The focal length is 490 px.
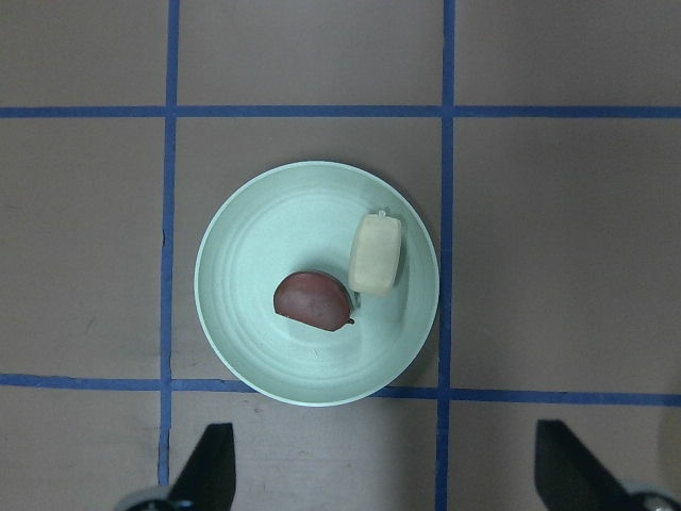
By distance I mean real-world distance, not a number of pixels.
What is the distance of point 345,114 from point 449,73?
0.096 metres

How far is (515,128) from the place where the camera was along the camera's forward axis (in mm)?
421

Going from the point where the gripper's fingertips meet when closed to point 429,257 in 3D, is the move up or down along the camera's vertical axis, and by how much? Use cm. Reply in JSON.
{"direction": "up", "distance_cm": 5.6}

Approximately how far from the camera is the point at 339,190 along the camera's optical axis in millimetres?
421

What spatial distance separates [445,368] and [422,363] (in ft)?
0.064

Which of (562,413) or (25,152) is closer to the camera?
(562,413)

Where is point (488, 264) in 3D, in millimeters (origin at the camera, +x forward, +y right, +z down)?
(422, 123, 9)

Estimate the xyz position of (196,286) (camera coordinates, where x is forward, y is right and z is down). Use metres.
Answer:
(0.411, -0.124, 0.027)

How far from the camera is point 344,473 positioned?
1.404 ft

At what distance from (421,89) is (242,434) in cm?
34.0

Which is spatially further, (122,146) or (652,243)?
(122,146)

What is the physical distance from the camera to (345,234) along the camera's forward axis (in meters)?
0.426

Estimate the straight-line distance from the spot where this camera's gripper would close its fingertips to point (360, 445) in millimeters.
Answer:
288

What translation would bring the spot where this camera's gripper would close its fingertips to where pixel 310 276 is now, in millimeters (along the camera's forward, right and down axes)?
(230, -40, -41)

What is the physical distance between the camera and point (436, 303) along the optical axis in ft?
1.298

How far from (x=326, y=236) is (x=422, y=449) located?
7.94 inches

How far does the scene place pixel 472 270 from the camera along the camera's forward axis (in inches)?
16.64

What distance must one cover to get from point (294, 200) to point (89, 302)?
0.679ft

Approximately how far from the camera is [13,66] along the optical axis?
449 mm

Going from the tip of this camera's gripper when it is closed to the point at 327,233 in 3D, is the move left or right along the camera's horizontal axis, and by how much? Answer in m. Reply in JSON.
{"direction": "left", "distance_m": 0.027}

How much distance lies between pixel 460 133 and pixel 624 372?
24.5 centimetres

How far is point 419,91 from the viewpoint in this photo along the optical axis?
0.426 metres

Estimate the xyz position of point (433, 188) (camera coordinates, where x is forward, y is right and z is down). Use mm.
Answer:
(425, 76, -57)

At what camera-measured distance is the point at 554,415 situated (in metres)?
0.417

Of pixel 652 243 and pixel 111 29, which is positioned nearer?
pixel 652 243
